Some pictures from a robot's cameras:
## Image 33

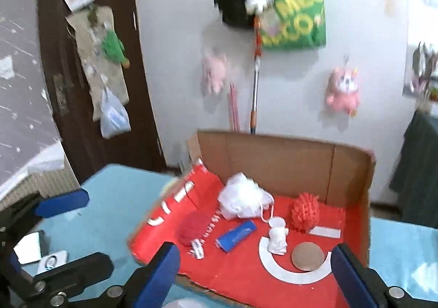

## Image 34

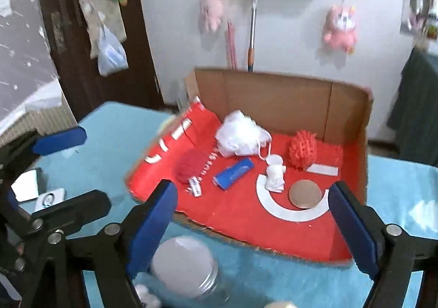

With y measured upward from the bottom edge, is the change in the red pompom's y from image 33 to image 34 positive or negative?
positive
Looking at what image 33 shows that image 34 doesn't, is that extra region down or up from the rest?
up
